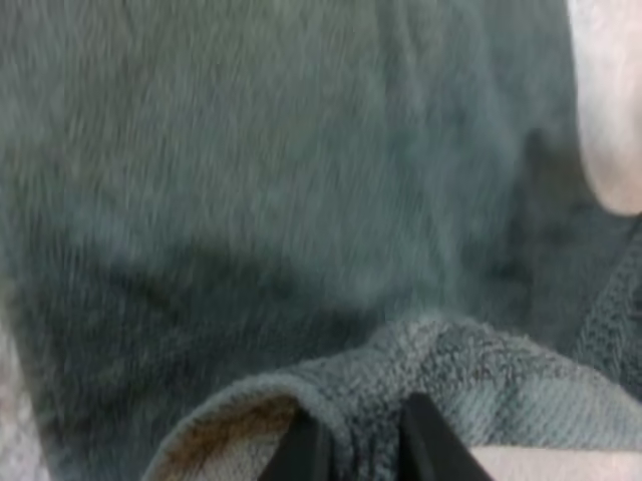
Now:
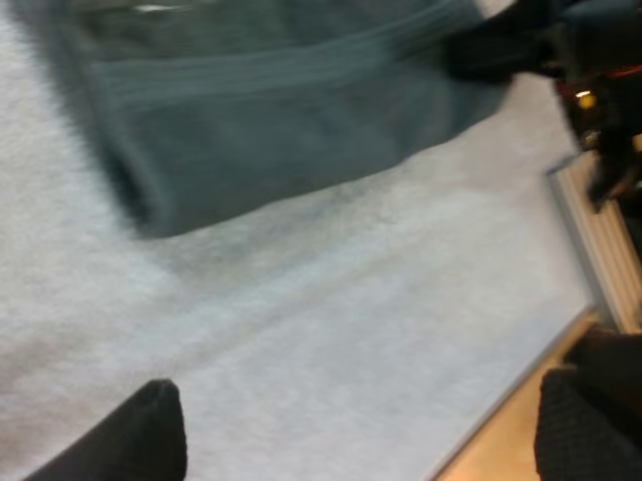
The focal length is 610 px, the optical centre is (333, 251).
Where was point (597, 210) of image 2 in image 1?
out of view
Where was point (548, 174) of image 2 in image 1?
out of view
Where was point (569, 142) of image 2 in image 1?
out of view
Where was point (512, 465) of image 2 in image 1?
out of view
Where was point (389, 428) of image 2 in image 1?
out of view
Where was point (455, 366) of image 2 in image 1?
out of view
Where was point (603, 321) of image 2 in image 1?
out of view
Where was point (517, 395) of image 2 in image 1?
out of view
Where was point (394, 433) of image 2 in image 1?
out of view
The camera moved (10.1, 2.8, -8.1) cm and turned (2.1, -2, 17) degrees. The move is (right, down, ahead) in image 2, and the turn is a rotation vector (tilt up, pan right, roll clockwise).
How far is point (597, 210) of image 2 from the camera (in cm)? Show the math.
Same point in image 1: out of view, so can't triangulate
Depth by eye ~ 58.3 cm
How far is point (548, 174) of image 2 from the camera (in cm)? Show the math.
Same point in image 1: out of view, so can't triangulate
Depth by eye ~ 57.6 cm
